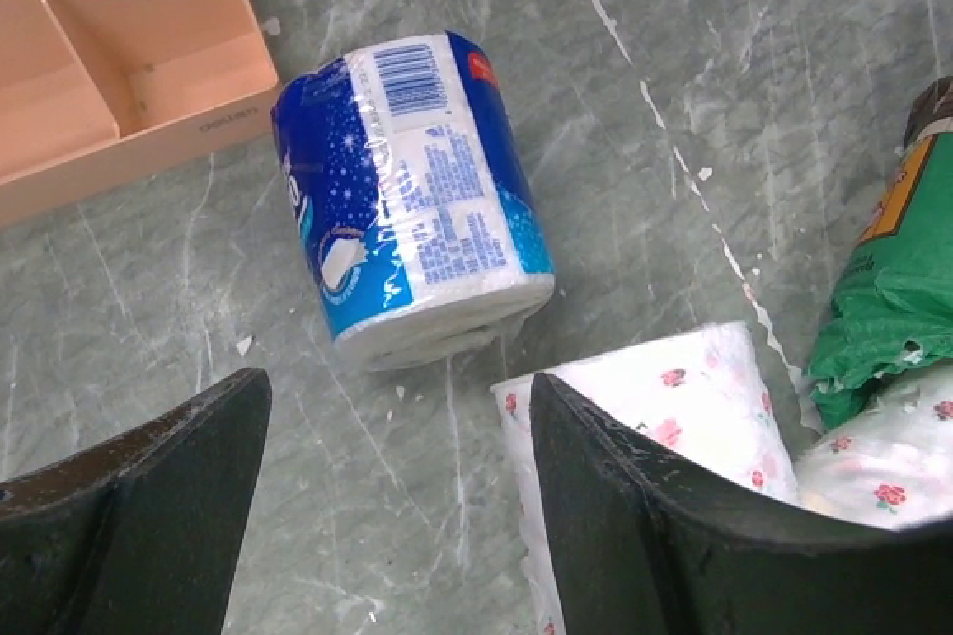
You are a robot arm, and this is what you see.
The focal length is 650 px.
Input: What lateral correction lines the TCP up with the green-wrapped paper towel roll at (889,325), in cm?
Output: Right: 19.2 cm.
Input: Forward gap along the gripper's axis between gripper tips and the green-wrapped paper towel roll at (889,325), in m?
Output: About 0.087 m.
